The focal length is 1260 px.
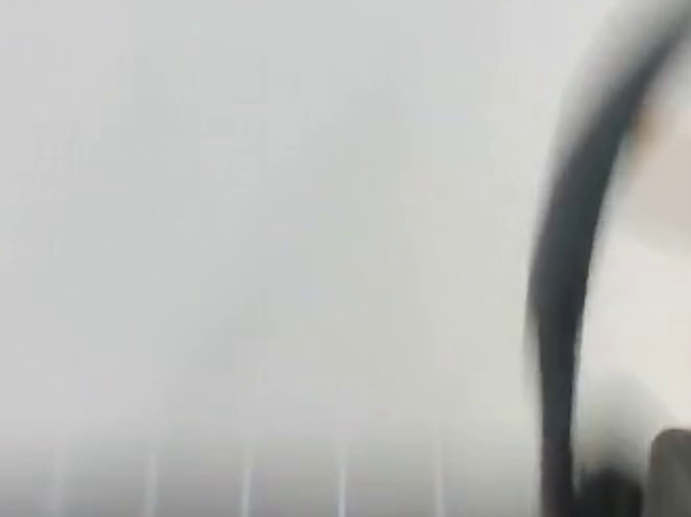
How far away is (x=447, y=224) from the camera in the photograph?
612 millimetres

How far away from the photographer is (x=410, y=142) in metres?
0.594

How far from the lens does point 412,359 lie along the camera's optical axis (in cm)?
63.6

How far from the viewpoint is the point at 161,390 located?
63.4 cm

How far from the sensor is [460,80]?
583 millimetres

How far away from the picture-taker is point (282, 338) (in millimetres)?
628

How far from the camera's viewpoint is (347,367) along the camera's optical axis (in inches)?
25.00

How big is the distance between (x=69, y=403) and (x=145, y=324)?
0.192 ft

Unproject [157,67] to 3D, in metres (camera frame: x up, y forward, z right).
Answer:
(0.087, 0.572, -0.086)

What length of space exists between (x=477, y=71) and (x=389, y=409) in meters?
0.177

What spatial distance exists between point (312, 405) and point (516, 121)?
6.87 inches

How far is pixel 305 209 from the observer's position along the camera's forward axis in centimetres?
60.4

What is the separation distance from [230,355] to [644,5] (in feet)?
0.835

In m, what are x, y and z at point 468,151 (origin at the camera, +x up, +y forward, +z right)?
(0.051, 0.599, 0.058)

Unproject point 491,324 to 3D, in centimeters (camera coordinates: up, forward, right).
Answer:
(-3.3, 63.3, 7.2)

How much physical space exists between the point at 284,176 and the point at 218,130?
3.9cm

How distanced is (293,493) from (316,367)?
0.071 m

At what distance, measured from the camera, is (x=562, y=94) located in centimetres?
59.6
